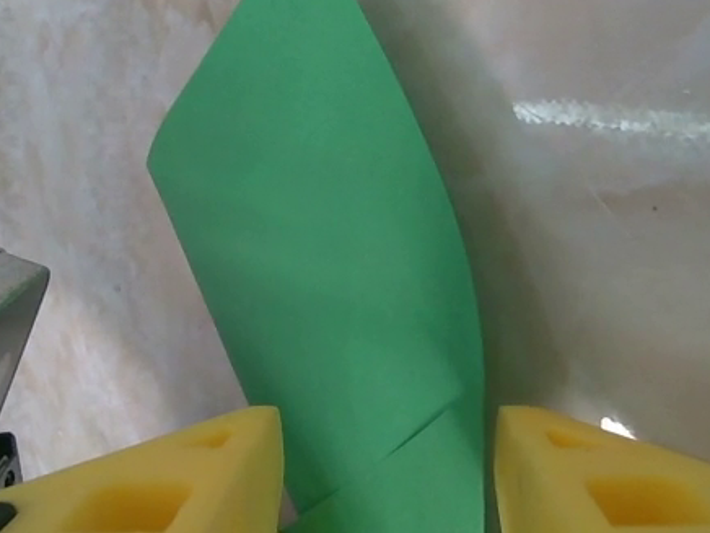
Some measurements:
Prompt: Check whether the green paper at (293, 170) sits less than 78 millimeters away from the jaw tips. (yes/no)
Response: yes

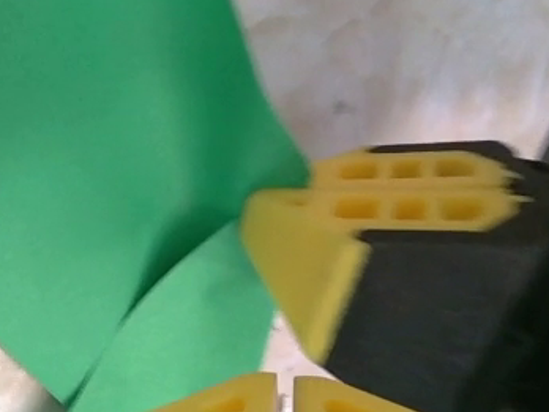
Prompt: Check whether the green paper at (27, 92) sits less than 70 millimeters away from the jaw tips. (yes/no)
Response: no

